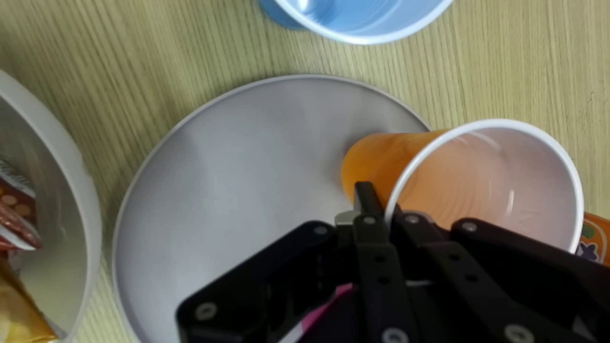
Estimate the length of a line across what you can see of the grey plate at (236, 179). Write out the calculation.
Real span ≈ 22.1 cm
Edge pixels: (113, 281), (369, 85)
Span in the image = √((369 - 113)² + (281 - 85)²) = 322 px
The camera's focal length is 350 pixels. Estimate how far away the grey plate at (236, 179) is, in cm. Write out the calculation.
Depth = focal length × real span / span in the image = 350 × 22.1 / 322 = 24.0 cm
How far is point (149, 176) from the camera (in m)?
0.229
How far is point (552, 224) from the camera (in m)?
0.163
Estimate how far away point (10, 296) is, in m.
0.153
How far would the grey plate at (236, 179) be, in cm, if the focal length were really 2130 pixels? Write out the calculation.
Depth = focal length × real span / span in the image = 2130 × 22.1 / 322 = 146.2 cm
